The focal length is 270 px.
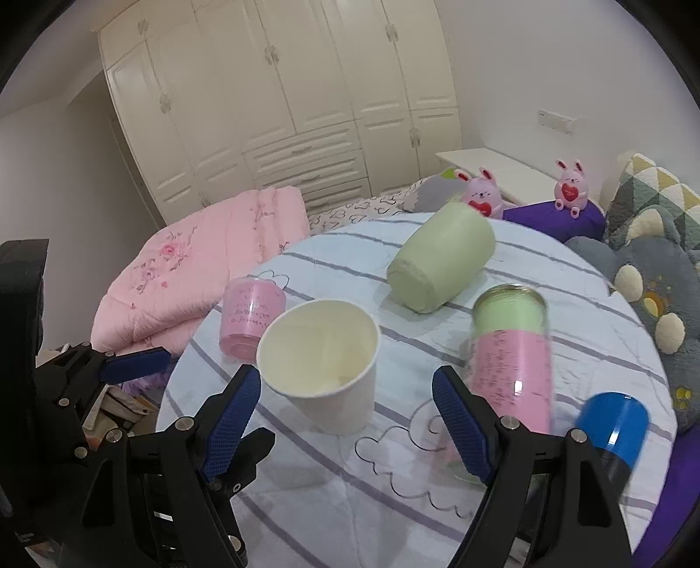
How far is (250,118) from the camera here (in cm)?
137.4

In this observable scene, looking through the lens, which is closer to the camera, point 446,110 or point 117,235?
point 446,110

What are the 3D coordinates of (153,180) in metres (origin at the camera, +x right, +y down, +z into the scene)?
(-1.406, -0.874, 1.461)

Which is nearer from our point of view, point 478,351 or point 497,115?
point 478,351

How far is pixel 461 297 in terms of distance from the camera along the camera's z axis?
0.26 meters

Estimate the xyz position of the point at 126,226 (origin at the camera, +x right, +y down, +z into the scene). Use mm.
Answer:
(-2402, -801, 2152)

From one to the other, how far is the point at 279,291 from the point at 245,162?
1695mm

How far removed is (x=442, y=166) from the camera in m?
1.40

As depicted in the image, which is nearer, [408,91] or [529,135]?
[529,135]

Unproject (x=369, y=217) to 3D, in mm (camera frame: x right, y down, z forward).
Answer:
(122, -418, 1325)

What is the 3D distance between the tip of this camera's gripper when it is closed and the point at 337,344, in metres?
0.06

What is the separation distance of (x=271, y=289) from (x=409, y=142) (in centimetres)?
184.0

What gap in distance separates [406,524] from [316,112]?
1.89 metres

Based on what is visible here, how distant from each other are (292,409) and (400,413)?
0.293 feet

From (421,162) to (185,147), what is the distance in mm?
1686

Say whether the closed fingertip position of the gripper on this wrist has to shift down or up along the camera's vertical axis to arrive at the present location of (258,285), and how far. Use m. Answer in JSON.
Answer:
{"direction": "up", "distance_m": 0.051}

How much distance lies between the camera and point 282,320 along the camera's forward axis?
0.17m

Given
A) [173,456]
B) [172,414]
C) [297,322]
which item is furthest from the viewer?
[172,414]

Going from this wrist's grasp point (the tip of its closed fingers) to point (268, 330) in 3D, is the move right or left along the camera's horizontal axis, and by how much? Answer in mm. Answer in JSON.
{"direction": "left", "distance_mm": 49}

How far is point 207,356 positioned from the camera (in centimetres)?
27.7

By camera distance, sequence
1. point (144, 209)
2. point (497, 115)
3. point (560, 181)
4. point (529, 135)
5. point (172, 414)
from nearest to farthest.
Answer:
point (172, 414), point (560, 181), point (529, 135), point (497, 115), point (144, 209)

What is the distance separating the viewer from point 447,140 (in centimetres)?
164.9

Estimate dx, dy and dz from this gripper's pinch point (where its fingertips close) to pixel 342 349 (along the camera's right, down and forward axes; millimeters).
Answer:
(-3, -2, 55)

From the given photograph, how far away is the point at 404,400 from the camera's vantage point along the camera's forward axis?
196mm

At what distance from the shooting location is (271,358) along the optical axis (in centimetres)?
15.8

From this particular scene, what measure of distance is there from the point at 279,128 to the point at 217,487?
1863 mm

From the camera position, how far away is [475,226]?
0.763ft
